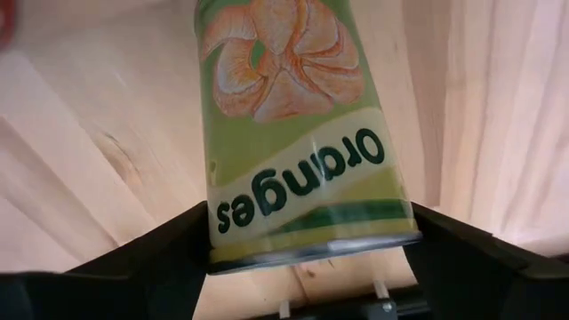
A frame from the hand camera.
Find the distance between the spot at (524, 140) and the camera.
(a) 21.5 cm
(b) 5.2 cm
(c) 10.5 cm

(a)

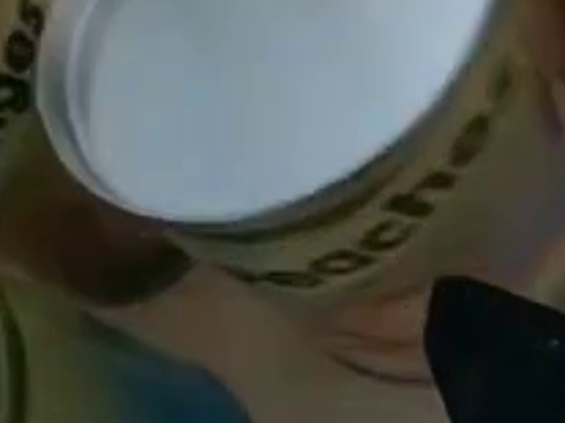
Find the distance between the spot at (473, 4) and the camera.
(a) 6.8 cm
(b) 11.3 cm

(b)

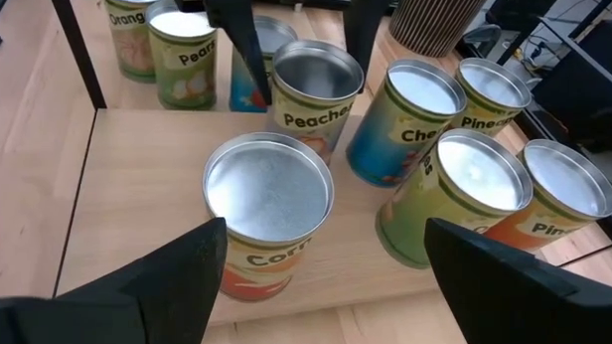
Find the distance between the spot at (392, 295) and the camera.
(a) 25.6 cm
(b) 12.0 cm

(a)

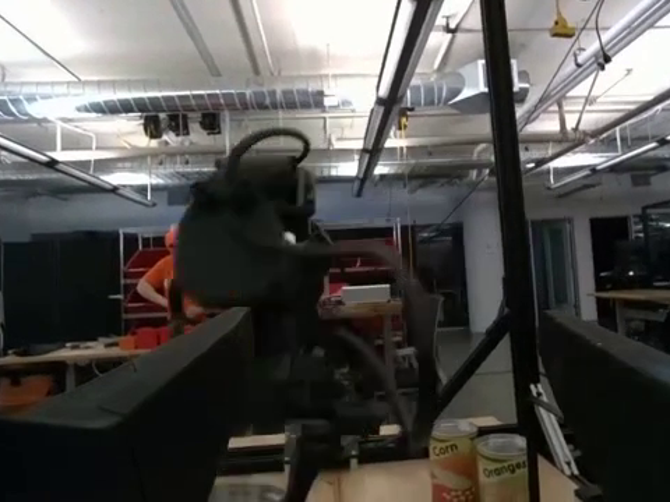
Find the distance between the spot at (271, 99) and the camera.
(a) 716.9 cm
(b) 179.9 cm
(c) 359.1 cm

(c)

